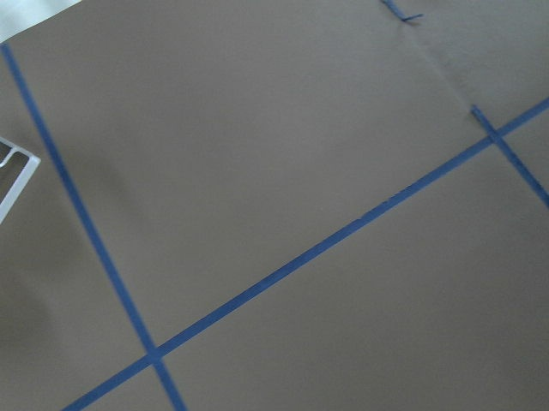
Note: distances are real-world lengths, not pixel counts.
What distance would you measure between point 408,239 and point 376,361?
0.119m

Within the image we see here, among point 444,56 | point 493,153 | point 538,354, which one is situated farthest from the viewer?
point 444,56

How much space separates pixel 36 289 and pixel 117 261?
0.274 feet

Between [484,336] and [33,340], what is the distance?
0.424m

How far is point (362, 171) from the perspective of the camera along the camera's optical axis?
0.408 metres

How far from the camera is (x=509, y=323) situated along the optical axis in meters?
0.369

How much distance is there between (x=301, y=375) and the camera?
0.365m

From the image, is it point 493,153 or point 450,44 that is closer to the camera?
point 493,153

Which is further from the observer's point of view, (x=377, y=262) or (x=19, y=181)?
(x=19, y=181)

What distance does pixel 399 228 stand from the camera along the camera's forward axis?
393 mm

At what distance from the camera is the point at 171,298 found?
0.384 metres

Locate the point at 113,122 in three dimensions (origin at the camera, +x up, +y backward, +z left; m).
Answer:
(0.092, -0.430, 0.174)

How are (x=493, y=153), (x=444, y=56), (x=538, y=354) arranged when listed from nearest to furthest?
(x=538, y=354), (x=493, y=153), (x=444, y=56)

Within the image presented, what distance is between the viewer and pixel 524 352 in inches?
14.28

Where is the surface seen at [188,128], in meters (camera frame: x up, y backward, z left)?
(0.084, -0.425, 0.092)

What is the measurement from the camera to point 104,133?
16.83 inches

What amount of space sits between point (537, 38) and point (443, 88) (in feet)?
0.414

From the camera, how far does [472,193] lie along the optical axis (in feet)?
1.308

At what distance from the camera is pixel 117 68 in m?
0.446

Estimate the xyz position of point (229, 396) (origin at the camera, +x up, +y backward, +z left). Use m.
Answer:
(-0.171, -0.362, 0.041)

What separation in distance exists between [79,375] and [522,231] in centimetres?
44.4

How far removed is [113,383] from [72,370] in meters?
0.041
